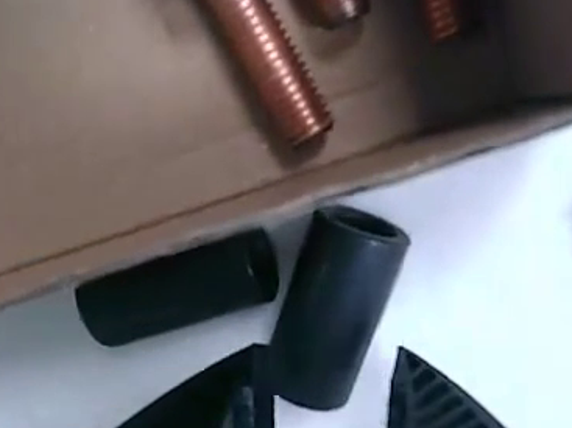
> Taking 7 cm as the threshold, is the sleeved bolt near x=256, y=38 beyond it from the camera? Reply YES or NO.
YES
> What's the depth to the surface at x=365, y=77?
12.6 cm, roughly.
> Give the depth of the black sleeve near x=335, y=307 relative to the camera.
Maybe 12.3 cm.
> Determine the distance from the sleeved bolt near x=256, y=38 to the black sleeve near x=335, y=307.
It's about 4.8 cm.
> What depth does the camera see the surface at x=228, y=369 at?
12.5 cm, roughly.
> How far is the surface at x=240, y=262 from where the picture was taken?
12.5 cm, roughly.
